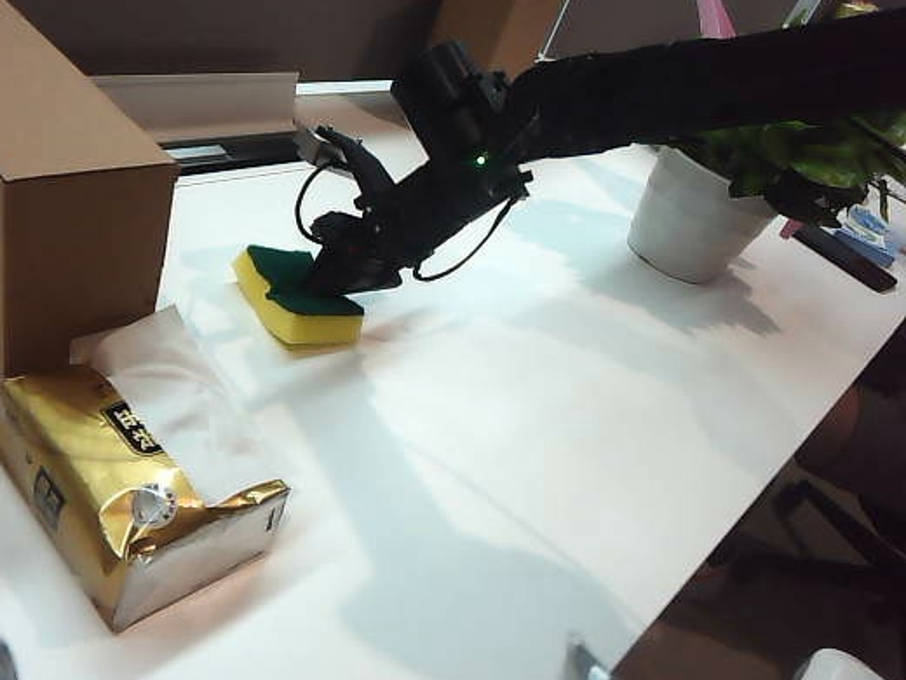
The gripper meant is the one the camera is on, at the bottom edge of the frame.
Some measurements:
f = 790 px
What's the depth of the box at (13, 196) in this frame?
Answer: 36.2 cm.
if the hand moves 34 cm straight ahead, does it still fall short of the tissue pack at (122, 511)
Answer: No.
Based on this wrist cam shot, is the box at (13, 196) left of where the TCP is now?
Answer: Yes.
Am I to the right of the tissue pack at (122, 511), meaning I should slide left?
Answer: Yes.
